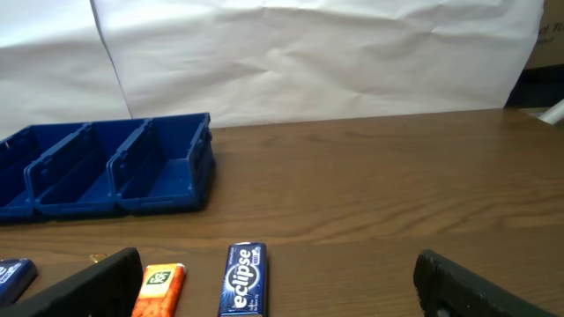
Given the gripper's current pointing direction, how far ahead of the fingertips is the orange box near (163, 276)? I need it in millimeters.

Estimated 115 millimeters.

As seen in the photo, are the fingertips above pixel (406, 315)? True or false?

True.

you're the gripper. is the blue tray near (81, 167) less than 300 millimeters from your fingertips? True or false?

False

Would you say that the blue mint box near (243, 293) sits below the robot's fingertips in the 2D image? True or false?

True.

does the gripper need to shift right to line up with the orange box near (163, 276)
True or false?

False

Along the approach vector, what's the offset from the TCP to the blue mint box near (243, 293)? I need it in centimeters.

Around 9.1 centimeters forward.

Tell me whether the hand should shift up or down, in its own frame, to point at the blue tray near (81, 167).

In the gripper's own frame, the vertical direction toward the blue tray near (81, 167) is down.

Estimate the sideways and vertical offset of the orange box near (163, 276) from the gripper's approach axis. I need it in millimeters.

In the tool frame, pointing the fingers straight at the orange box near (163, 276) calls for a shift of 115 millimeters to the left and 155 millimeters down.

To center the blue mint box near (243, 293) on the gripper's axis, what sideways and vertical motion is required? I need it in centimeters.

Move 3.4 centimeters to the left and 14.5 centimeters down.

